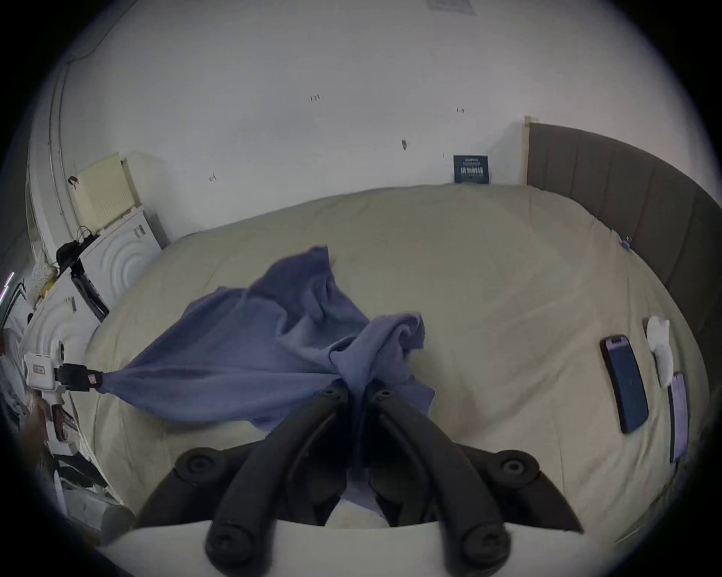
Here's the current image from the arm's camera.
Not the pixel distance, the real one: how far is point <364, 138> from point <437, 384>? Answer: About 93.2 centimetres.
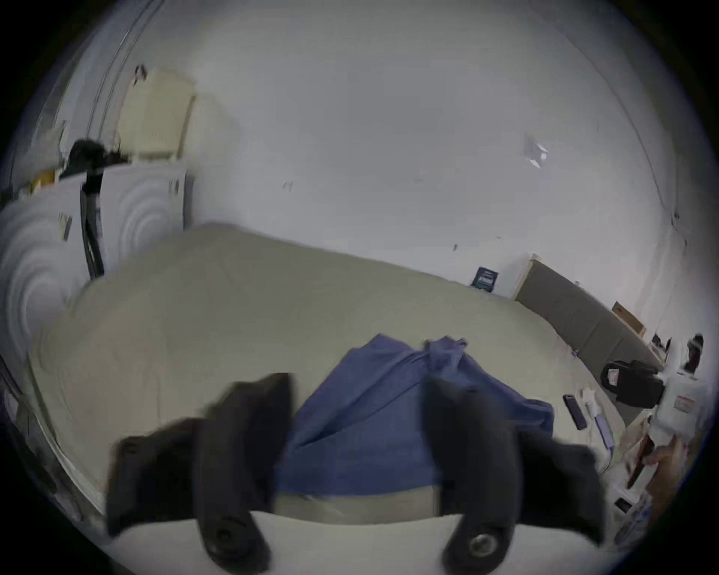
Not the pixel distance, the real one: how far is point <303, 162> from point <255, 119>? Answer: About 38.1 centimetres.
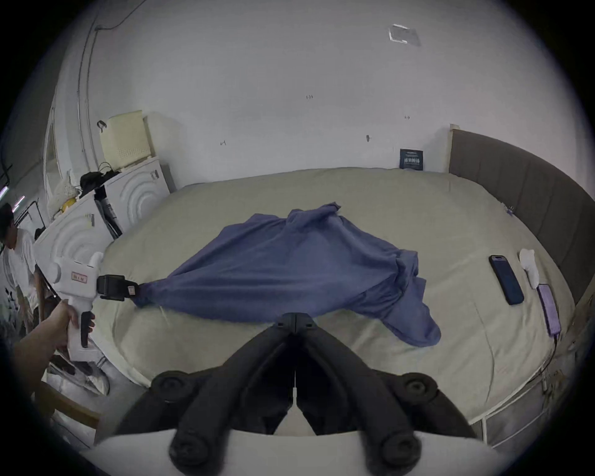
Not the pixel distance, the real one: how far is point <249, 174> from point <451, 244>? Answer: About 121.9 centimetres.
